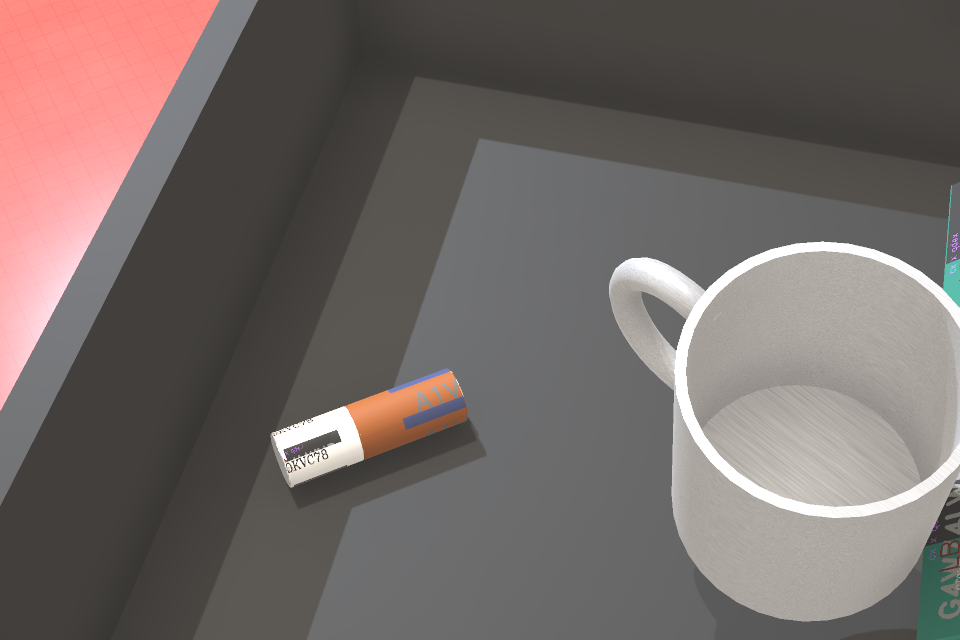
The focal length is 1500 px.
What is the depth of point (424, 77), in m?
0.682
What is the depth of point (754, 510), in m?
0.393
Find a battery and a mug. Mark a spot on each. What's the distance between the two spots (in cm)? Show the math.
Battery: at (369, 427), depth ≈ 54.2 cm
Mug: at (804, 420), depth ≈ 48.6 cm
Offset across the image ≈ 14.5 cm
Depth offset = 54.2 − 48.6 = 5.6 cm
Distance = √(offset across the image² + depth offset²) = √(14.5² + 5.6²) = 15.5 cm
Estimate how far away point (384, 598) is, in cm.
52.2
